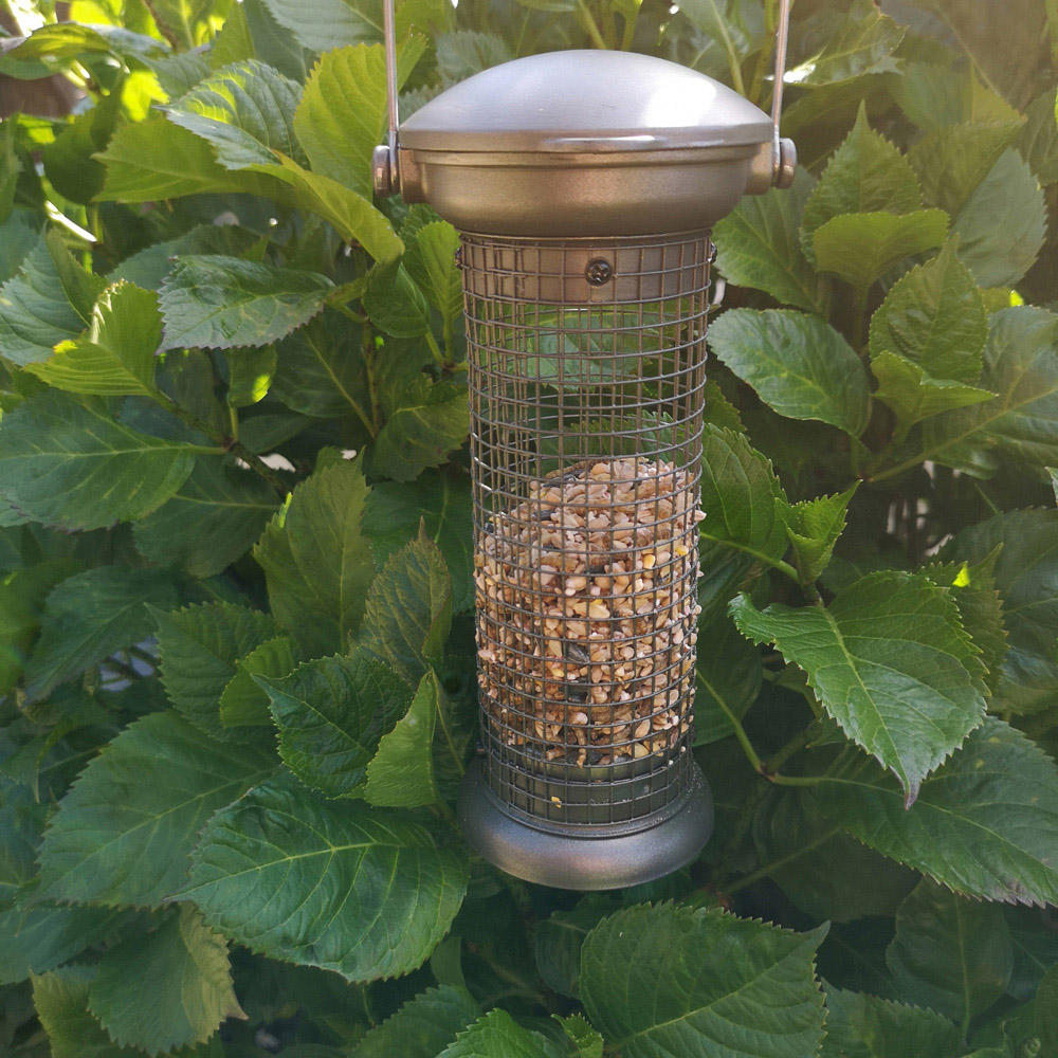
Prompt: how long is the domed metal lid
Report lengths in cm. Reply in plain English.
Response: About 9.5 centimetres.

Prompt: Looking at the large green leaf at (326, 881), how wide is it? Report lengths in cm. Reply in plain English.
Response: Best guess: 5.2 centimetres.

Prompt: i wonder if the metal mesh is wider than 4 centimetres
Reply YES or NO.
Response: YES

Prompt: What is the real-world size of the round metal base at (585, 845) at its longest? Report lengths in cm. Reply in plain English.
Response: Somewhere around 7.6 centimetres.

